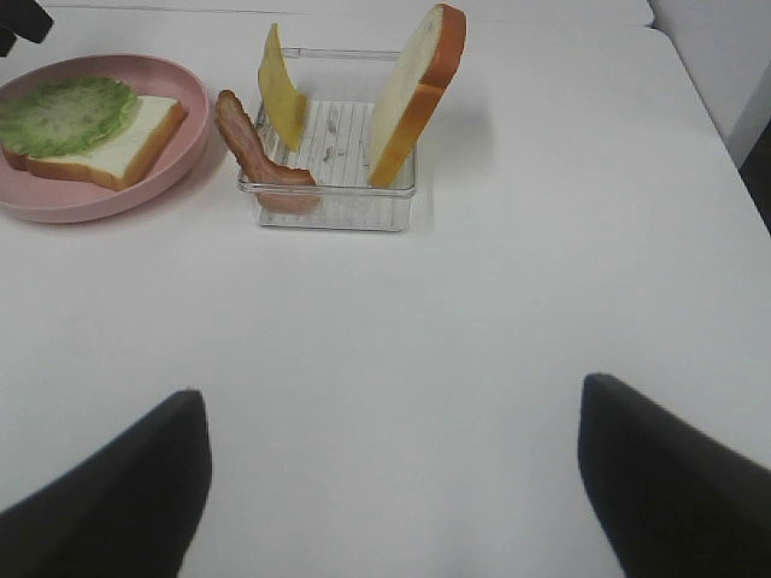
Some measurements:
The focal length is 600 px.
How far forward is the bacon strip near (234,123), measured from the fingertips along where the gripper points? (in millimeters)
347
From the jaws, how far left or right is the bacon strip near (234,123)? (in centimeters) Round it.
left: 10
